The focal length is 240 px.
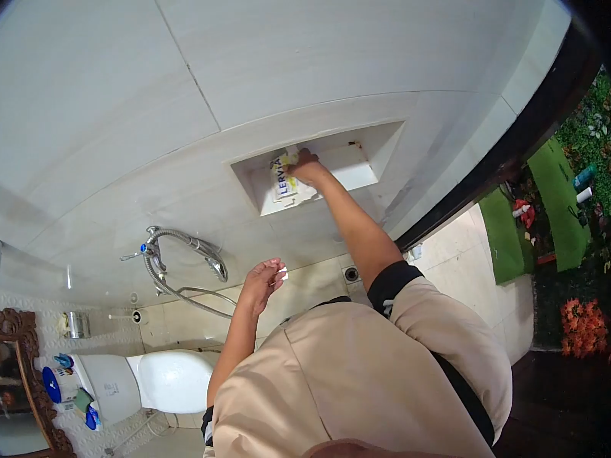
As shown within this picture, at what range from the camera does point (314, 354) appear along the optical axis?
25.1cm

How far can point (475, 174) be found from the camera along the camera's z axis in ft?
1.634

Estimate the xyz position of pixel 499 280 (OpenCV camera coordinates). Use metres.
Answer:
(1.510, 0.376, 1.308)

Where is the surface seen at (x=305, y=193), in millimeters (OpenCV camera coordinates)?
(1, -78, 509)

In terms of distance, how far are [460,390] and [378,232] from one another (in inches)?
11.74

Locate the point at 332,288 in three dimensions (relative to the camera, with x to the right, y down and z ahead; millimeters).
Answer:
(173, 372, 1434)

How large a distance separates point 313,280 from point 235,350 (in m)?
1.061

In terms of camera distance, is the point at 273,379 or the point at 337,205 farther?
the point at 337,205

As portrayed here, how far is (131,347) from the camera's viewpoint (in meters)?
1.200

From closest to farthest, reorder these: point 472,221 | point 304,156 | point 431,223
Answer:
1. point 304,156
2. point 431,223
3. point 472,221

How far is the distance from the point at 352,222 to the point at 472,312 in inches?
9.98

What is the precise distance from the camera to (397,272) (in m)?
0.374

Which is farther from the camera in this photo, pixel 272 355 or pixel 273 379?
pixel 272 355

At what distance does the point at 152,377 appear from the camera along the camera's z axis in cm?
84.9

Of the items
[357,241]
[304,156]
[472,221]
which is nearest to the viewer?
[357,241]

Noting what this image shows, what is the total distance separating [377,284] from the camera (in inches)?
14.87

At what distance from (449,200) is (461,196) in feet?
0.202

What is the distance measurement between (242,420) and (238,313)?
22.4 cm

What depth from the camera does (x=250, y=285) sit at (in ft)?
1.396

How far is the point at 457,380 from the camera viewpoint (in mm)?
132

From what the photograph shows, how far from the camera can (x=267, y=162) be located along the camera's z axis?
21.24 inches

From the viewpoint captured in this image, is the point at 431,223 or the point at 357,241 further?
the point at 431,223

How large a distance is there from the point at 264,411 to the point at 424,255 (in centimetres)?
143.1
